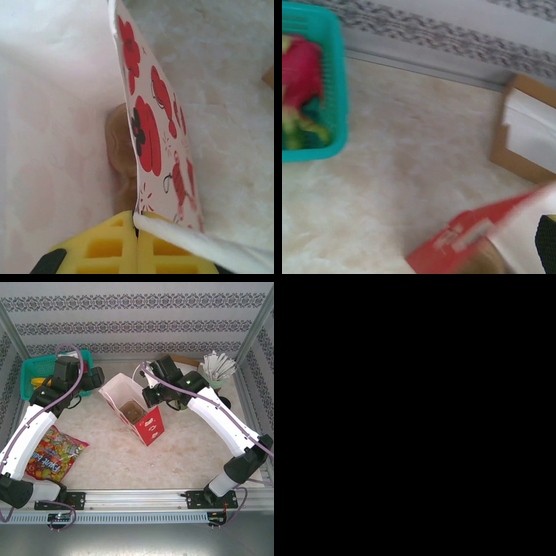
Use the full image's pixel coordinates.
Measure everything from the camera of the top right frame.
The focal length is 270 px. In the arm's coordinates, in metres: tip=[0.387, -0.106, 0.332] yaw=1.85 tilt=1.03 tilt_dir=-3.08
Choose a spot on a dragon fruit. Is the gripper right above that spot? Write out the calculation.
Dragon fruit: pixel (289, 74)
Where the gripper would land: (328, 269)
Error right in the picture ≈ -0.096 m
Error up in the picture ≈ 0.232 m
Picture right, in the arm's axes = (cos(yaw), sin(yaw)) = (cos(1.85), sin(1.85)) = (-0.276, 0.961)
Picture up, in the arm's axes = (-sin(yaw), cos(yaw)) = (-0.961, -0.276)
Move = error right * picture right + error up * picture up = -0.096 * (-0.276, 0.961) + 0.232 * (-0.961, -0.276) = (-0.196, -0.156) m
Target = tip + move = (0.387, -0.106) + (-0.196, -0.156) = (0.191, -0.262) m
Distance to move = sqrt((-0.196)^2 + (-0.156)^2) = 0.251 m
Lined up (within 0.02 m)? 0.251 >= 0.02, so no
